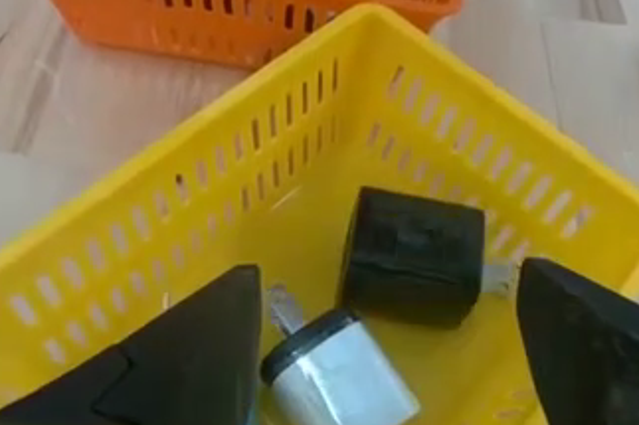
<question>A caption banner slides in from one edge of the photo. From which edge, bottom or top, must it come to cover the black cube at pixel column 412, row 254 before the white plug at pixel column 339, row 392?
Options: bottom | top</question>
<answer>top</answer>
<question>In pixel coordinates with the origin at the top-left and y increasing downward, which has the smaller y value: the white plug at pixel column 339, row 392 or the black cube at pixel column 412, row 254?
Options: the black cube | the white plug</question>
<answer>the black cube</answer>
